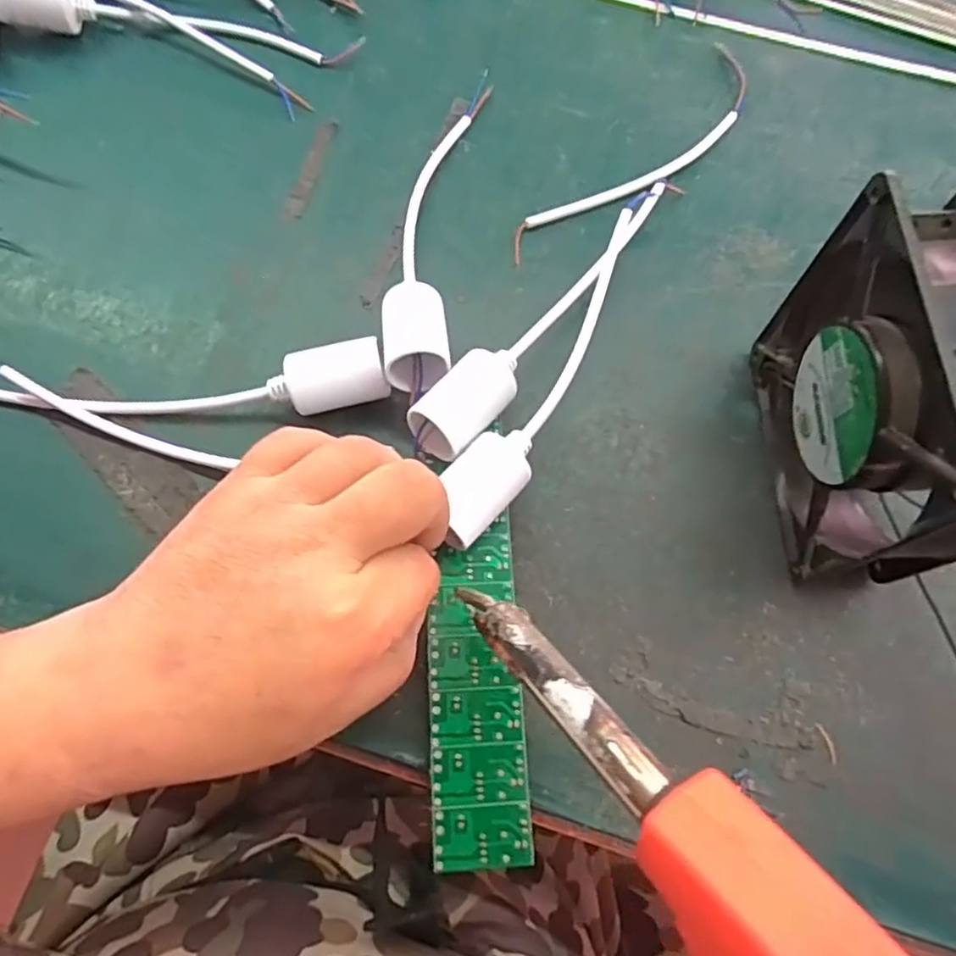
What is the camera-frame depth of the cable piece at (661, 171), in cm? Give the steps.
Edges: (517, 265), (739, 61)
Physical span across the view ≈ 17.0 cm
Span in the image = sqrt((739 - 517)^2 + (265 - 61)^2) = 301 px
Focal length ≈ 650 px
Depth = focal length * physical span / span in the image = 650 * 17.0 / 301 = 36.7 cm
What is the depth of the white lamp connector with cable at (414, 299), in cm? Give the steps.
Edges: (458, 120), (414, 403)
Physical span across the view ≈ 14.2 cm
Span in the image = sqrt((458 - 414)^2 + (403 - 120)^2) = 286 px
Depth = focal length * physical span / span in the image = 650 * 14.2 / 286 = 32.3 cm
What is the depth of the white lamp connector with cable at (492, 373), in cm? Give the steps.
Edges: (414, 439), (673, 189)
Physical span across the view ≈ 17.0 cm
Span in the image = sqrt((673 - 414)^2 + (439 - 189)^2) = 360 px
Depth = focal length * physical span / span in the image = 650 * 17.0 / 360 = 30.7 cm
